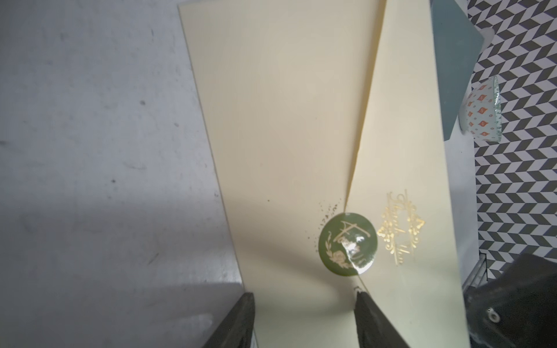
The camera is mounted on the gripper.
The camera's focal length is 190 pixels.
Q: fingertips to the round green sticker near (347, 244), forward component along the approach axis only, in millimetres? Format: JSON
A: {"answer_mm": 13}
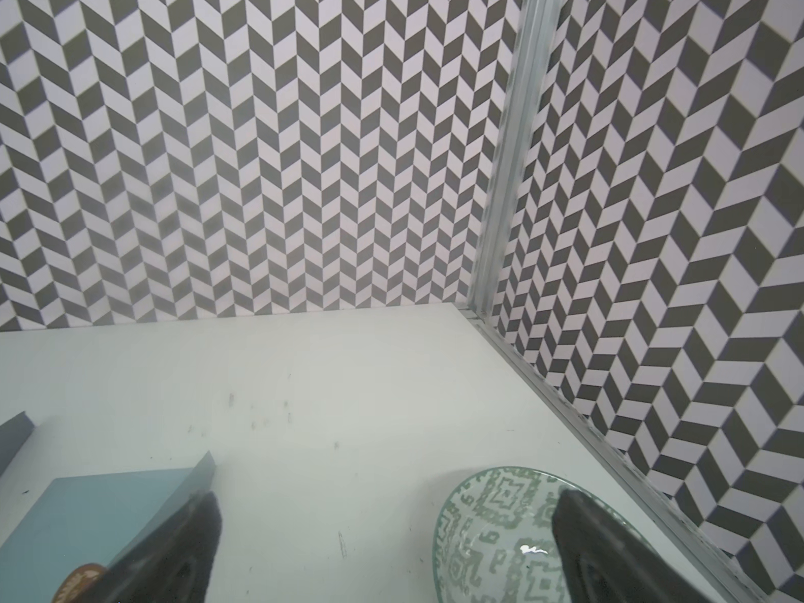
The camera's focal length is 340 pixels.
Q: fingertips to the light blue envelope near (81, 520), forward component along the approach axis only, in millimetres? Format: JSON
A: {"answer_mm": 77}
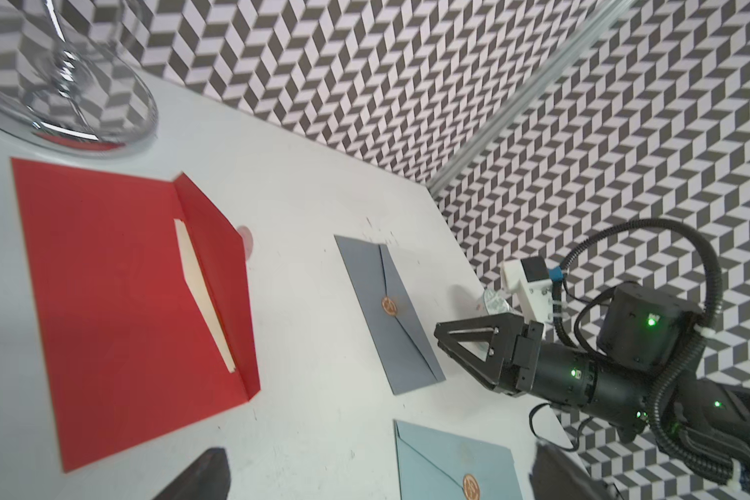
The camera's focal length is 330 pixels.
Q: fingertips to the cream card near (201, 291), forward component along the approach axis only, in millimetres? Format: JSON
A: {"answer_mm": 199}
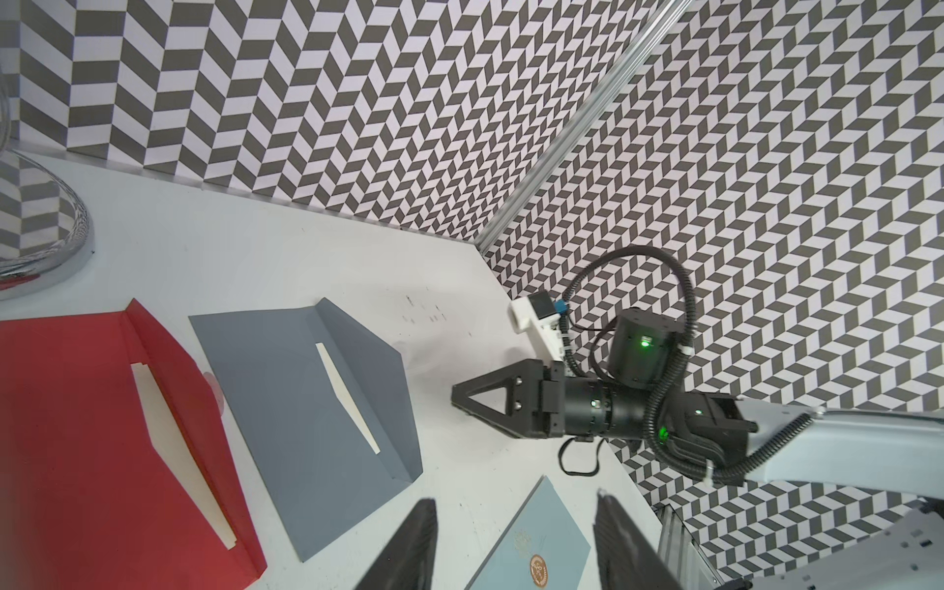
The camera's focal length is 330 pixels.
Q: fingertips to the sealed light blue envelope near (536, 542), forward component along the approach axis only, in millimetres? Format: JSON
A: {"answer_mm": 184}
